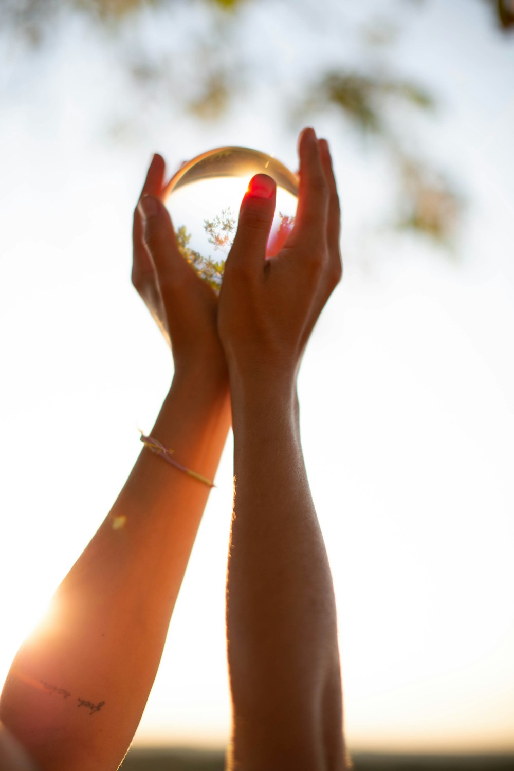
> how far the glass sphere at (221, 203) from the thin bracelet at (171, 460)
Answer in a sentence.
Taking depth into account, the glass sphere at (221, 203) and the thin bracelet at (171, 460) are 17.9 centimeters apart.
> Which is the more faraway one, the glass sphere or the spot at pixel (93, 608)? Answer in a sentence.
Of the glass sphere and the spot at pixel (93, 608), the more distant from the viewpoint is the glass sphere.
> I'd like to know the distance between the spot at pixel (307, 520) and the spot at pixel (303, 591). Answer in a sentence.
The spot at pixel (307, 520) and the spot at pixel (303, 591) sit about 3.4 centimeters from each other.
